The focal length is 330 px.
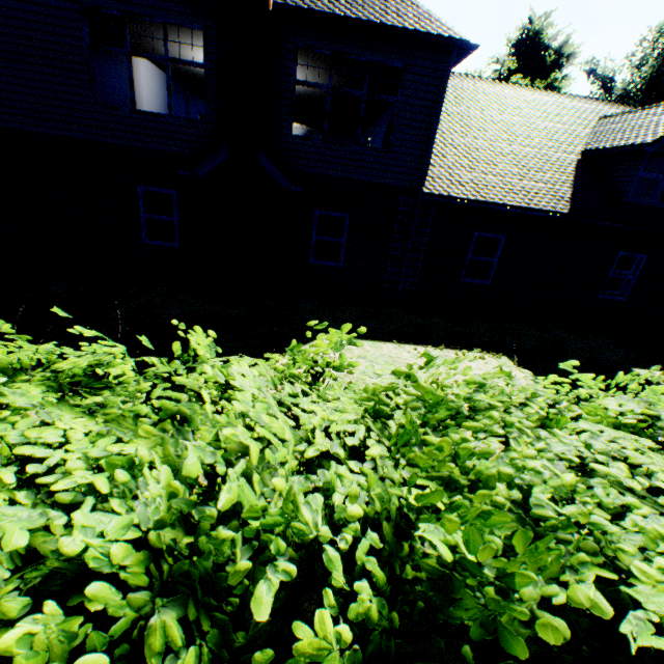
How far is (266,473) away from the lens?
5.17 ft

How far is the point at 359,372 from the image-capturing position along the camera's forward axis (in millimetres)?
2584

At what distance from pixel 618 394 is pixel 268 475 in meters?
2.84

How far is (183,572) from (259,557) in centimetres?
38

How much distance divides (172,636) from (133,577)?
0.83 feet

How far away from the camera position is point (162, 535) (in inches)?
51.4

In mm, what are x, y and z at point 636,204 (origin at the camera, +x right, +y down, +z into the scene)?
(9623, -4017, 10492)

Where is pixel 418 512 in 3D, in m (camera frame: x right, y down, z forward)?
(0.41, 0.84, 1.55)

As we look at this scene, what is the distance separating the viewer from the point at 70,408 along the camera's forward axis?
6.31 feet

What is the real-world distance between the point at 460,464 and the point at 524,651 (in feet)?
2.20

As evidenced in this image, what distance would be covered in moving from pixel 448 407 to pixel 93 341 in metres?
7.02

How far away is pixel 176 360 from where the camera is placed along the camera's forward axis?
227cm

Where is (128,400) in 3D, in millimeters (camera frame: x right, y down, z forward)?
(-1270, 430, 2068)

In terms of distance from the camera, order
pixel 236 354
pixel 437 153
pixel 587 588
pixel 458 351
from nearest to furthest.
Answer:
pixel 587 588, pixel 236 354, pixel 458 351, pixel 437 153

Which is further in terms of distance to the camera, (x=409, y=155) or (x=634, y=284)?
(x=634, y=284)

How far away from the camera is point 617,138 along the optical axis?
417 inches

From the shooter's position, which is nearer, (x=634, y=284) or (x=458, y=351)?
(x=458, y=351)

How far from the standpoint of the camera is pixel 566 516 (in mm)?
1327

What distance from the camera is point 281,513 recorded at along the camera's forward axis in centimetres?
125

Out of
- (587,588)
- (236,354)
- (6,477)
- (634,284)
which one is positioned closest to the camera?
(587,588)

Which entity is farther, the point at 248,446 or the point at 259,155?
the point at 259,155

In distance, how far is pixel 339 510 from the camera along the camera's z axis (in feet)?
4.20

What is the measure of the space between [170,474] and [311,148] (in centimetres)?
958
